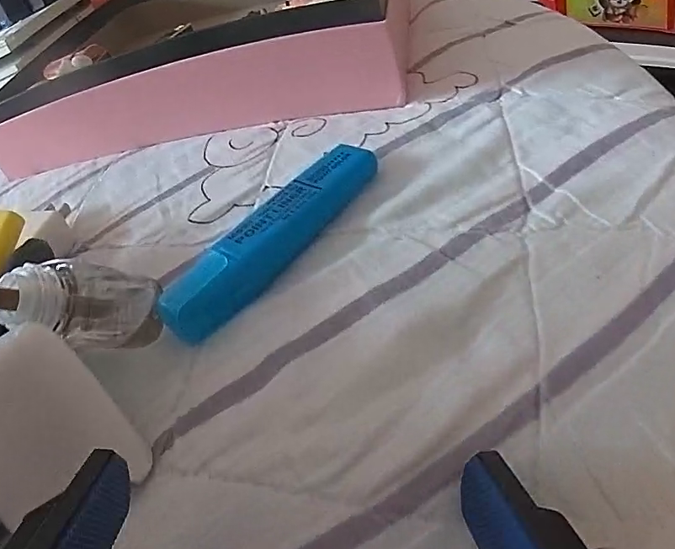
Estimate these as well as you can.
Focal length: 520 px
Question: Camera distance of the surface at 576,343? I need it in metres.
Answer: around 0.14 m

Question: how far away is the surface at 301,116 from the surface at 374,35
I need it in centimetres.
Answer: around 6 cm

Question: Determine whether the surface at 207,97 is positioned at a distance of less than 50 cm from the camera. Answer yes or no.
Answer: yes

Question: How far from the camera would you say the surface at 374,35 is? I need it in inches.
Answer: around 9 in

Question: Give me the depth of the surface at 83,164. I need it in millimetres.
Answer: around 294 mm

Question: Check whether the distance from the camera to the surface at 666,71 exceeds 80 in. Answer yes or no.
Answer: no

